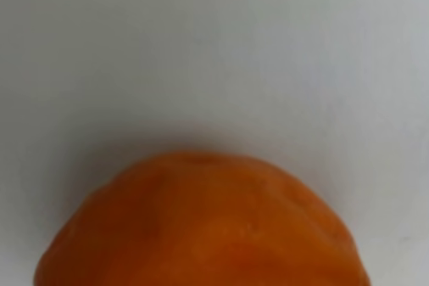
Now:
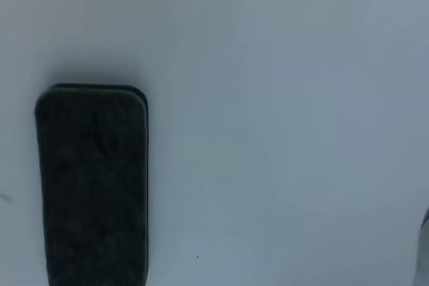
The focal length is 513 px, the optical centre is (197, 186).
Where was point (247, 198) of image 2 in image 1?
out of view
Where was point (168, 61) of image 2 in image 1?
out of view
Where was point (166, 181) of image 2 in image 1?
out of view
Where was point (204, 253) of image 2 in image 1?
out of view
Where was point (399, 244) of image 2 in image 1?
out of view
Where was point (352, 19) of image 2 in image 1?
out of view
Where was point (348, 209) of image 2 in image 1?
out of view
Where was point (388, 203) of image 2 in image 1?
out of view
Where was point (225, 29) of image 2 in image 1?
out of view
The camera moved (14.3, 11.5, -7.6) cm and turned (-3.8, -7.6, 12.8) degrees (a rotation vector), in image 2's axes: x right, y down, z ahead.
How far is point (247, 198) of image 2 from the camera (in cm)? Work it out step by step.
Same point in image 1: out of view, so can't triangulate
Estimated depth ~ 27.0 cm
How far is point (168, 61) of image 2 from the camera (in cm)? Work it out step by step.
Same point in image 1: out of view, so can't triangulate
Estimated depth ~ 24.4 cm
